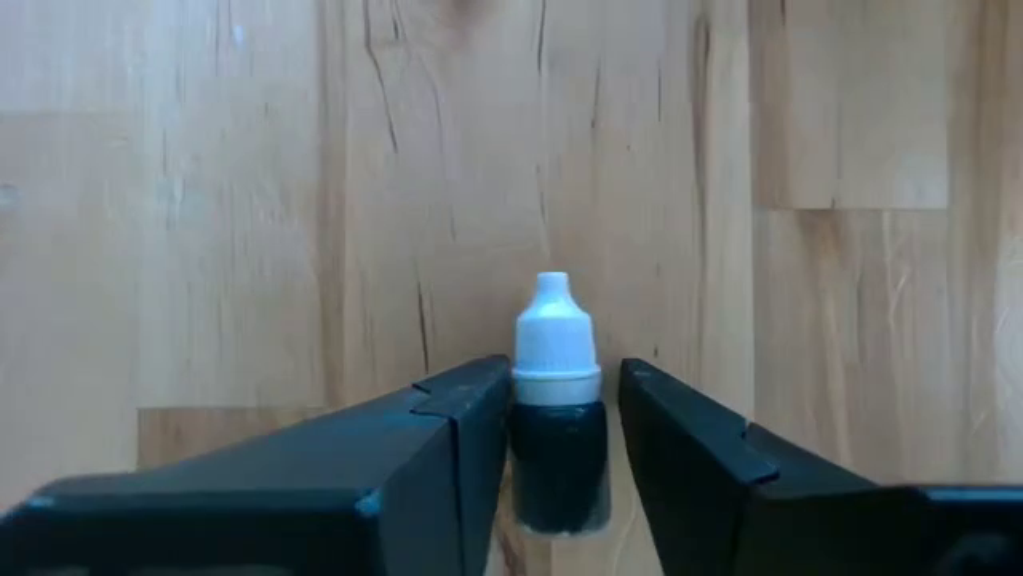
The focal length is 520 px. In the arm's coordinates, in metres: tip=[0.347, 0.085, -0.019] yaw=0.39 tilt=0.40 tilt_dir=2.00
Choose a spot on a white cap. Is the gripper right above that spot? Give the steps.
White cap: pixel (557, 399)
Where the gripper would land: (570, 376)
Error right in the picture: about -0.004 m
Error up in the picture: about 0.000 m
Picture right, in the arm's axes = (cos(yaw), sin(yaw)) = (cos(0.39), sin(0.39)) = (0.925, 0.380)
Picture up, in the arm's axes = (-sin(yaw), cos(yaw)) = (-0.380, 0.925)
Move = error right * picture right + error up * picture up = -0.004 * (0.925, 0.380) + 0.000 * (-0.380, 0.925) = (-0.004, -0.002) m
Goal = tip + move = (0.347, 0.085) + (-0.004, -0.002) = (0.343, 0.083) m
Distance to move = sqrt((-0.004)^2 + (-0.002)^2) = 0.004 m
Lined up (within 0.02 m)? 0.004 < 0.02, so yes
